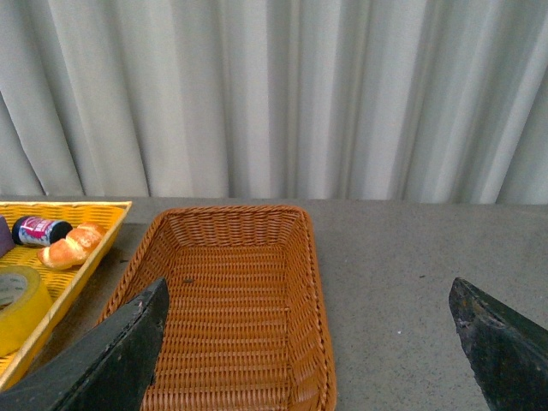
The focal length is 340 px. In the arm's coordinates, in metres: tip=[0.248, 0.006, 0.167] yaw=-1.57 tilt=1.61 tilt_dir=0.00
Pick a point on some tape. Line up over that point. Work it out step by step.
Tape: pixel (26, 300)
Where the gripper would land: below the picture
Gap right in the picture ≈ -0.296 m
Gap up in the picture ≈ 0.213 m
Picture right, in the arm's axes = (cos(yaw), sin(yaw)) = (cos(-1.57), sin(-1.57)) = (0.001, -1.000)
Picture up, in the arm's axes = (-sin(yaw), cos(yaw)) = (1.000, 0.001)
Move = gap right × picture right + gap up × picture up = -0.296 × (0.001, -1.000) + 0.213 × (1.000, 0.001) = (0.213, 0.296) m
Target = tip + move = (0.248, 0.006) + (0.213, 0.296) = (0.461, 0.302) m
Distance to move = √(0.213² + 0.296²) = 0.365 m
Lined up before the move (within 0.02 m)? 0.365 ≥ 0.02, so no
